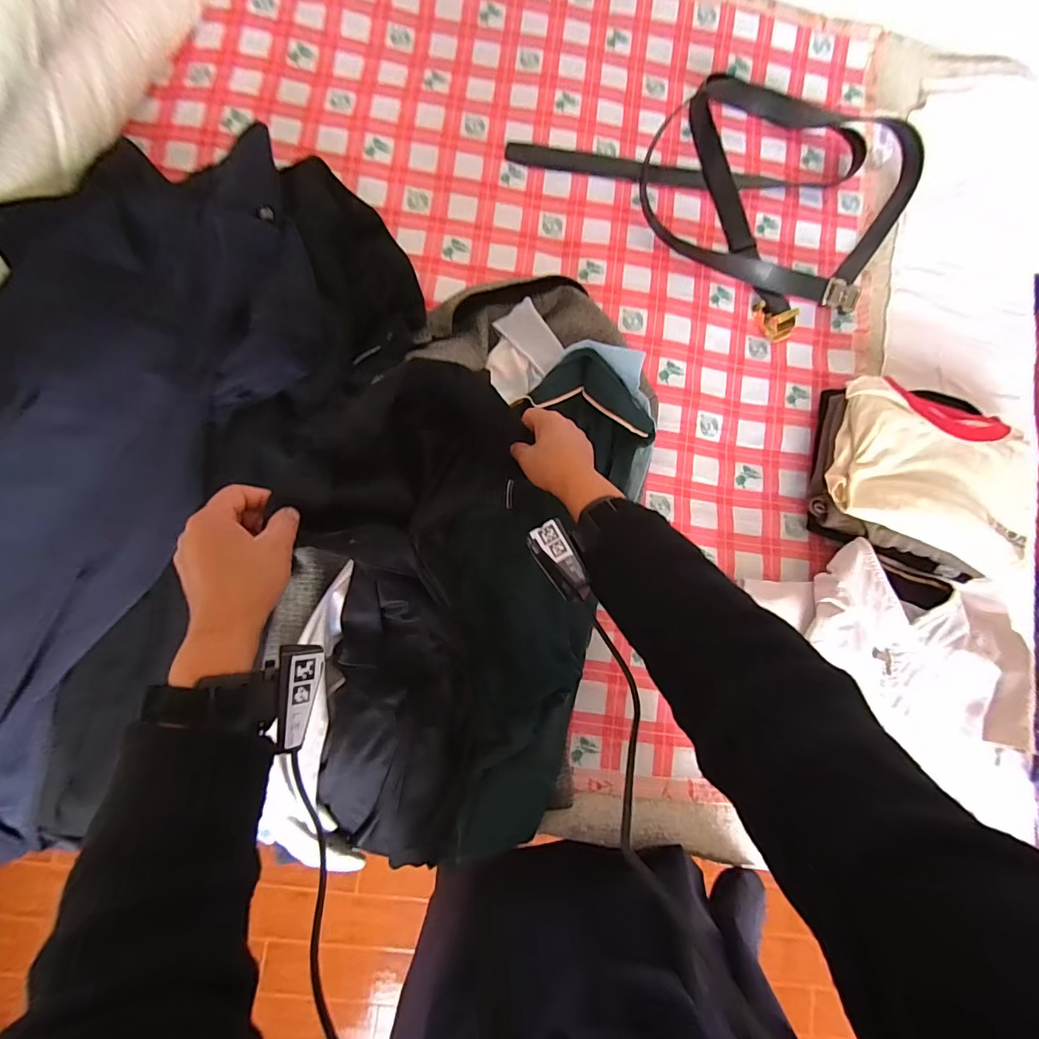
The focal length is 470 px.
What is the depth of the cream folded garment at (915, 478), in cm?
61.9
